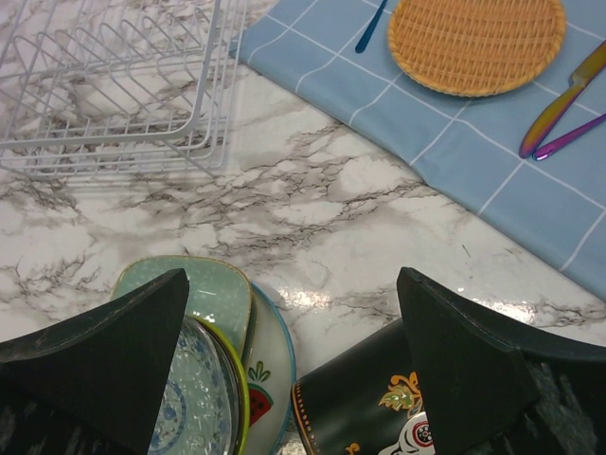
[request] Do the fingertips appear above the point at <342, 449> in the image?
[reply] yes
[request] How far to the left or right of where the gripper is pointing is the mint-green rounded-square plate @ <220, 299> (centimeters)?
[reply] 6.7 cm left
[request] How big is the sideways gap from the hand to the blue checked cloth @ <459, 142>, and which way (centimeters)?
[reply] 16.5 cm right
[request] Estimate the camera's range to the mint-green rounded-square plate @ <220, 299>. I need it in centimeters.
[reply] around 32.3 cm
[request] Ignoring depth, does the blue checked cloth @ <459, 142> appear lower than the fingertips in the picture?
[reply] no
